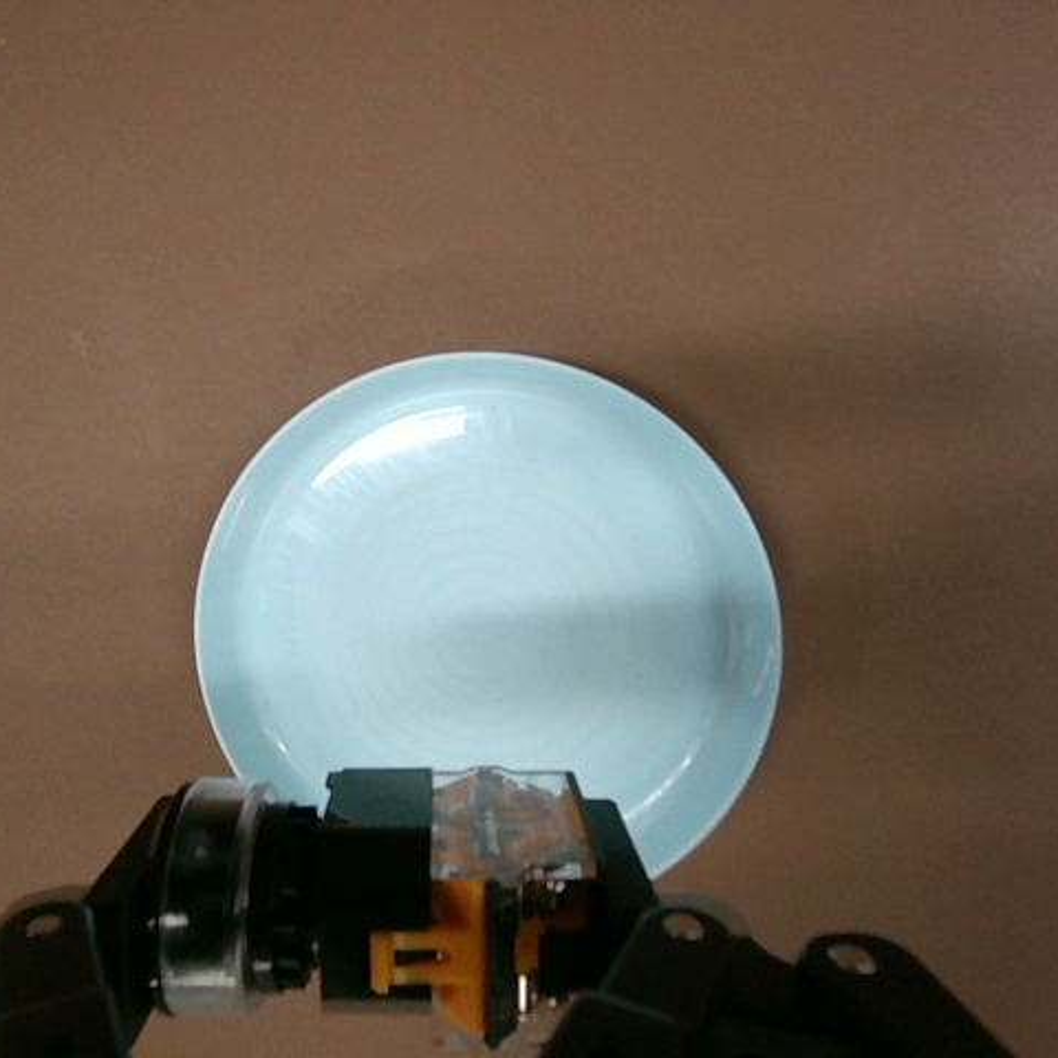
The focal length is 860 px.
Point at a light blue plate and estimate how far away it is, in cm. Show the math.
Position in the image: (479, 560)
Edge pixels: (212, 538), (780, 652)
Apparent size = sqrt((780 - 212)**2 + (652 - 538)**2) = 579 px
Physical size ~ 18.0 cm
Depth = focal length * physical size / apparent size = 860 * 18.0 / 579 = 26.7 cm
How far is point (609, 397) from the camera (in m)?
0.254
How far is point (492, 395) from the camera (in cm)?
26.5
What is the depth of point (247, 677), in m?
0.291
